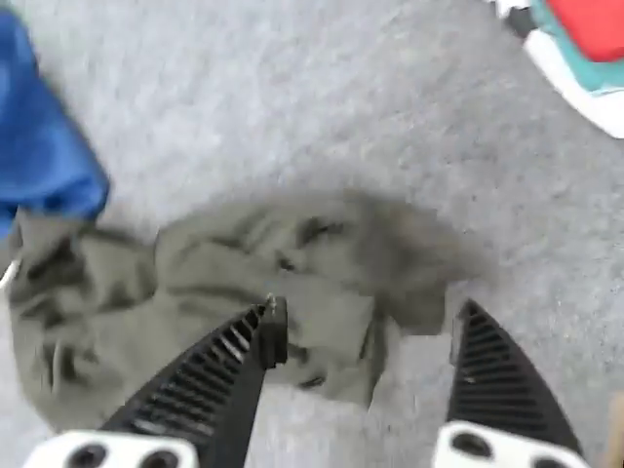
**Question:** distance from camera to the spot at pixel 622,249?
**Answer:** 27.3 centimeters, roughly.

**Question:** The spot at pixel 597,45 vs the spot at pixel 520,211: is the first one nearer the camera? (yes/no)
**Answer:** Yes

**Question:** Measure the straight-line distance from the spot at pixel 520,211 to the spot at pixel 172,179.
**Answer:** Looks like 22.5 centimeters.

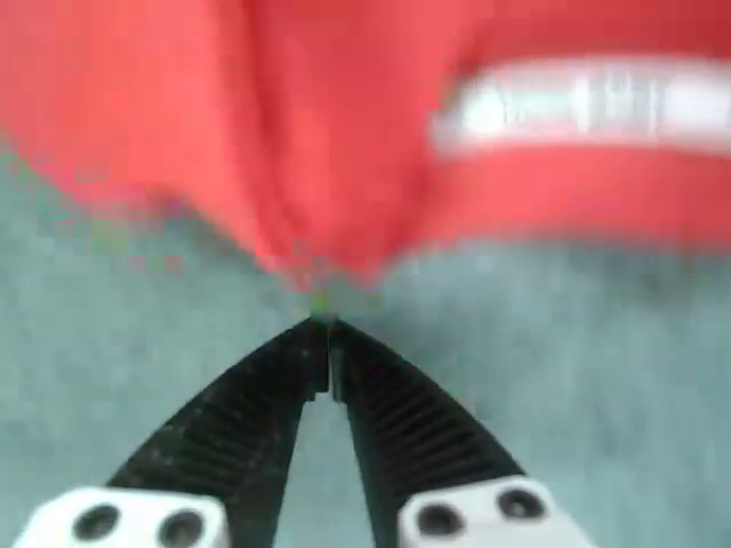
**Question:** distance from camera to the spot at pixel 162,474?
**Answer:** 8.1 centimeters, roughly.

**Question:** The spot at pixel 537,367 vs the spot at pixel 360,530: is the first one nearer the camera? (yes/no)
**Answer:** Yes

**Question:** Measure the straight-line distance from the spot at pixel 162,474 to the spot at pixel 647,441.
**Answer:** Looks like 11.7 centimeters.

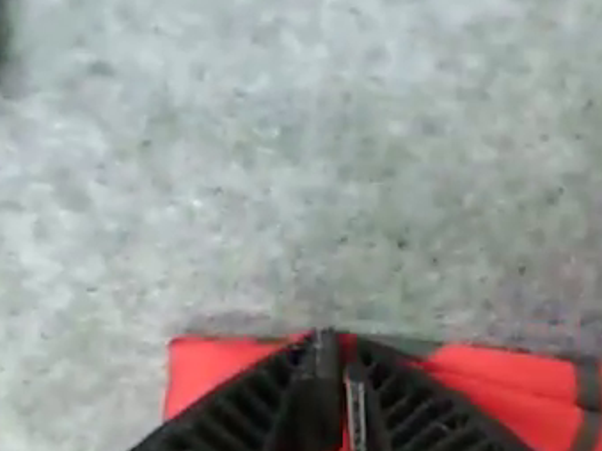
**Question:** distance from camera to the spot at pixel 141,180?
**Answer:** 10.8 centimeters, roughly.

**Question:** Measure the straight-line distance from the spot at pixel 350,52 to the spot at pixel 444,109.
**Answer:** Looks like 1.4 centimeters.

